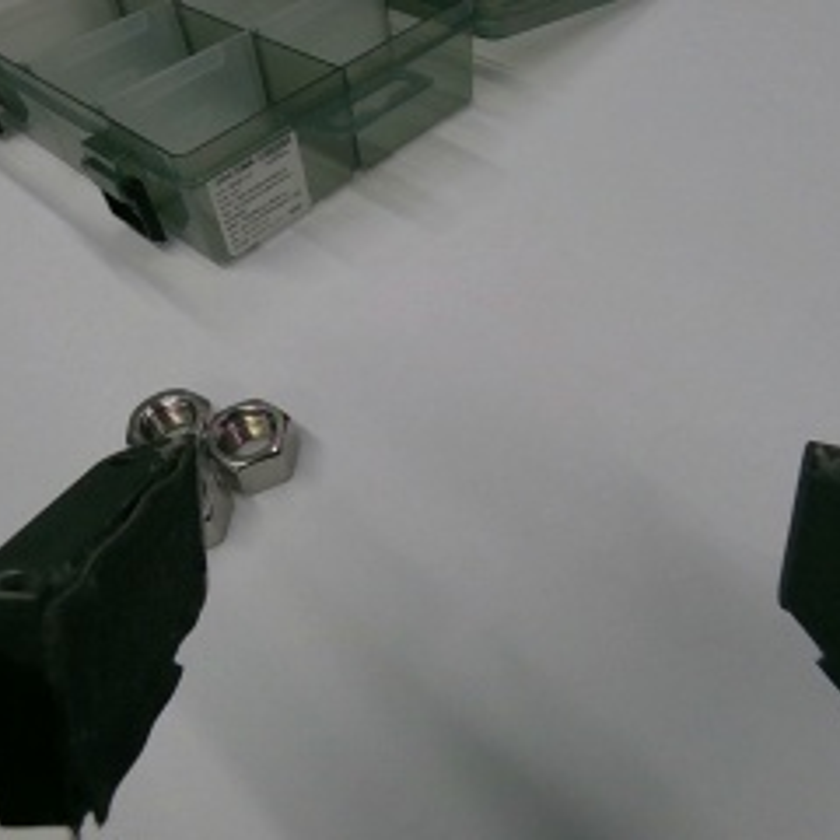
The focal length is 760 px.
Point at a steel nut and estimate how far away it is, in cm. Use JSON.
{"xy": [253, 428], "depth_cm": 19.9}
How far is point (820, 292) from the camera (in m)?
0.217
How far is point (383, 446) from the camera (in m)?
0.199
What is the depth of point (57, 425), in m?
0.214
